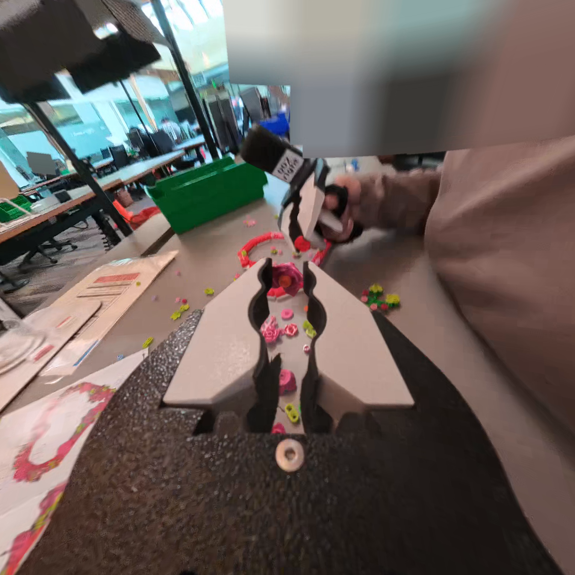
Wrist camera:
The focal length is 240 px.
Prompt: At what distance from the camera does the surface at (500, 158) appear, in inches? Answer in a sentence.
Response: The depth of the surface at (500, 158) is 7.8 inches.

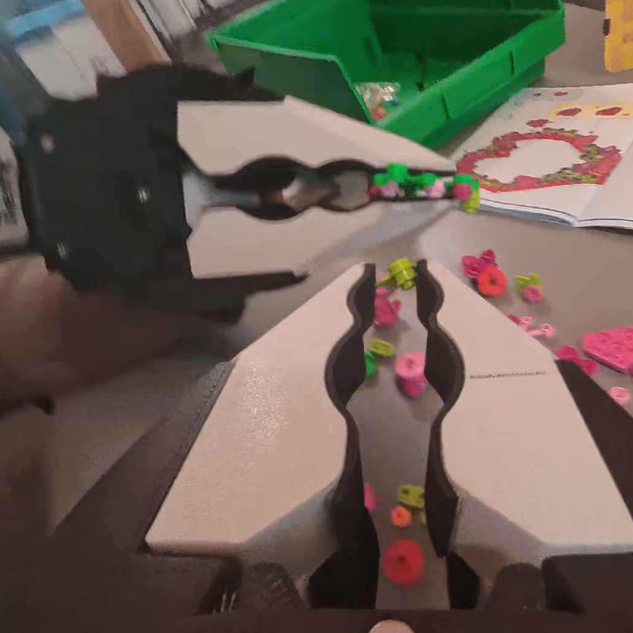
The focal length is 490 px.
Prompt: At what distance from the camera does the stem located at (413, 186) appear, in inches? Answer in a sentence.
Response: The depth of the stem located at (413, 186) is 6.5 inches.

